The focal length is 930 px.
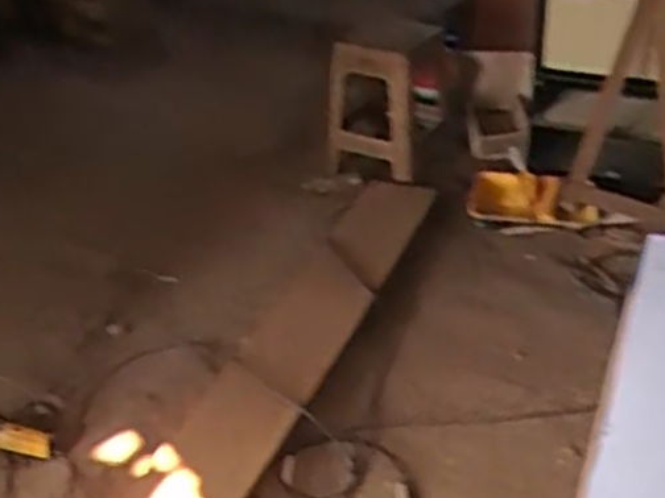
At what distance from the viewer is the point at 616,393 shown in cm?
104.5

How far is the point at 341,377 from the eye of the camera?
101.19 inches

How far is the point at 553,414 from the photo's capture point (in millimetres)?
2302

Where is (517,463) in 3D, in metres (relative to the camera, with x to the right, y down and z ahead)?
(0.423, 0.493, 2.115)

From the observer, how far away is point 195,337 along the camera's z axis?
113.65 inches

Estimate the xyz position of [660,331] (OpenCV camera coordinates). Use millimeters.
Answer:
(405, 104, 1167)

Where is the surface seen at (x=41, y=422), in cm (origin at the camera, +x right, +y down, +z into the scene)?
(-80.5, 48.0, 250.0)

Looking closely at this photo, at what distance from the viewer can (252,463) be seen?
2256mm

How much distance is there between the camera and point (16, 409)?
8.479 feet

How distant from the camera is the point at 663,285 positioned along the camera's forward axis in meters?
1.261

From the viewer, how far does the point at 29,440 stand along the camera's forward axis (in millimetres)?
2382

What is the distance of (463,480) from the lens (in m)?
2.081
